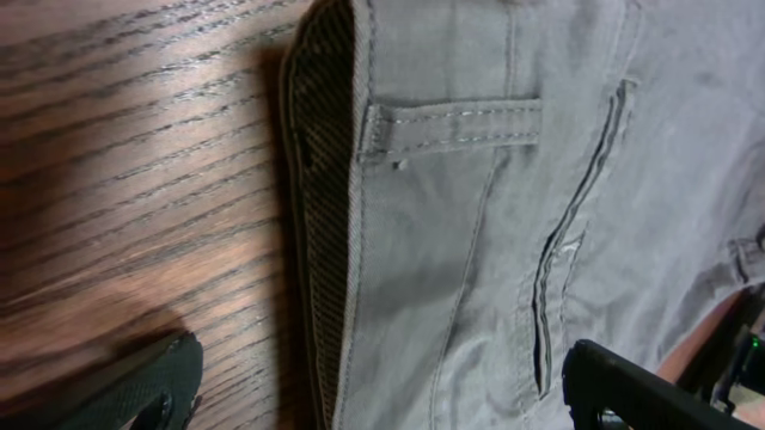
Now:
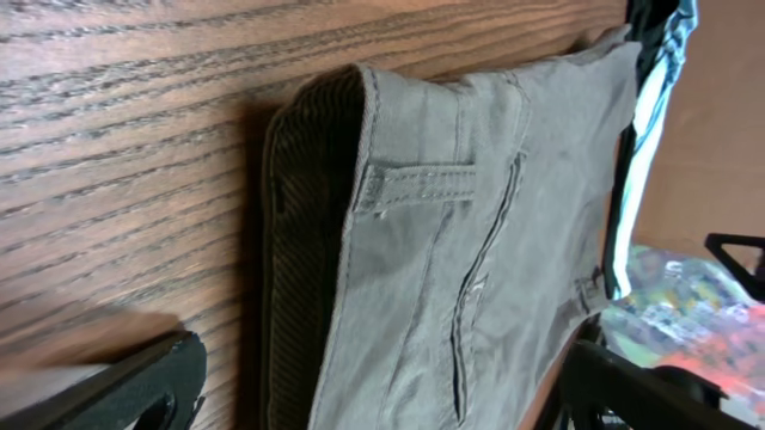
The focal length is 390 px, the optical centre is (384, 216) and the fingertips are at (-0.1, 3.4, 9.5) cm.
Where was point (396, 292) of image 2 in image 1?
[433, 253]
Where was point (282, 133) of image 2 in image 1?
[298, 77]
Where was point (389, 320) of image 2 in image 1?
[430, 284]
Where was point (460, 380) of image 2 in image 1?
[543, 350]
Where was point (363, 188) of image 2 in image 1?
[367, 133]
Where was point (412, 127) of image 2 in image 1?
[434, 53]
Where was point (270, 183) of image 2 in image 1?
[292, 134]
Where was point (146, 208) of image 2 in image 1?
[166, 165]
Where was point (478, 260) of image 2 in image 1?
[567, 217]
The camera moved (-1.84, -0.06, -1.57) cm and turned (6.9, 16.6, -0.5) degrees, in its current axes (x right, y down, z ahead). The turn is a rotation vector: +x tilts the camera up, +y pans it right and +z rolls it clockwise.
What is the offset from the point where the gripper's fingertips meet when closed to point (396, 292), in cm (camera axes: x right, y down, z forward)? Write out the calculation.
Same point in image 1: (433, 253)
Lens distortion: small
Corrected for the turn = (433, 253) rotated by (-6.9, -16.6, 0.5) degrees = (318, 302)
Parallax in x = 318 - 396 = -78 px
Pixels from centre = 318 - 384 = -66 px
Depth = (focal length * move right - pixels from centre * move ahead) / parallax = (390 * (-1.84) - (-66) * (-1.57)) / (-78) = (-717.6 - 103.62) / (-78) = -821.22 / (-78) = 10.5 cm
Right of the camera = (x - centre x) * depth / focal length = (396 - 384) * 10.5 / 390 = 0.3 cm
Down from the camera = (y - centre y) * depth / focal length = (292 - 216) * 10.5 / 390 = 2.0 cm
From the fingertips = (right, down, depth) - fingertips = (0.3, 2.0, 10.5) - (-0.1, 3.4, 9.5) = (0.4, -1.4, 1.0) cm
Is that point where the fingertips would close? maybe
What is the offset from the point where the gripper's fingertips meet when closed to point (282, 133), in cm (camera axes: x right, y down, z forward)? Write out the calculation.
Same point in image 1: (298, 77)
Lens distortion: small
Corrected for the turn = (298, 77) rotated by (-6.9, -16.6, 0.5) degrees = (175, 114)
Parallax in x = 175 - 282 = -107 px
Pixels from centre = 175 - 384 = -209 px
Depth = (focal length * move right - pixels from centre * move ahead) / parallax = (390 * (-1.84) - (-209) * (-1.57)) / (-107) = (-717.6 - 328.13) / (-107) = -1045.73 / (-107) = 9.8 cm
Right of the camera = (x - centre x) * depth / focal length = (282 - 384) * 9.8 / 390 = -2.6 cm
Down from the camera = (y - centre y) * depth / focal length = (133 - 216) * 9.8 / 390 = -2.1 cm
From the fingertips = (right, down, depth) - fingertips = (-2.6, -2.1, 9.8) - (-0.1, 3.4, 9.5) = (-2.5, -5.5, 0.3) cm
Is that point where the fingertips would close? no
